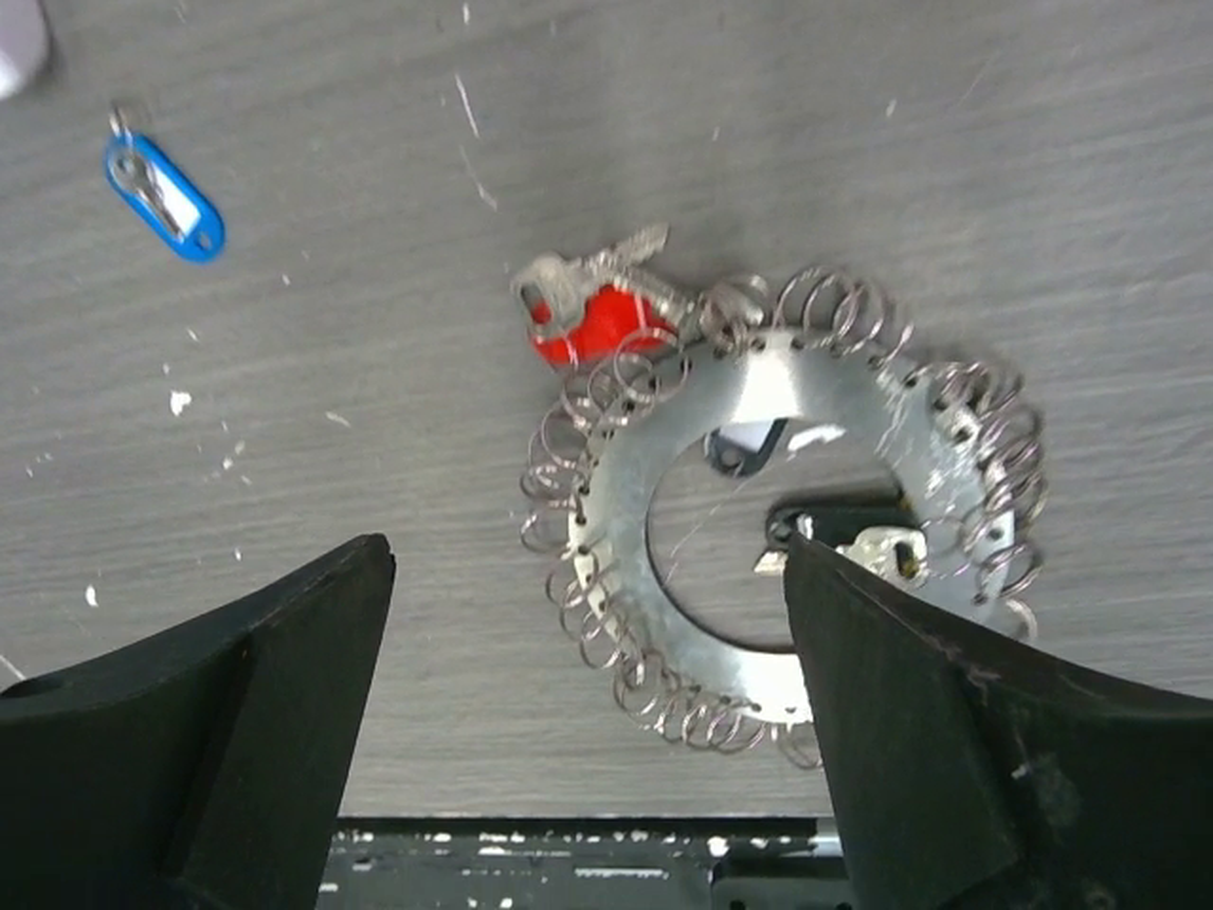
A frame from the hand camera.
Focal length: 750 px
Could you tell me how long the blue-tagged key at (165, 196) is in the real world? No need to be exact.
5 cm
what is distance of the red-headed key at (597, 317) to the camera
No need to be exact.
23 cm
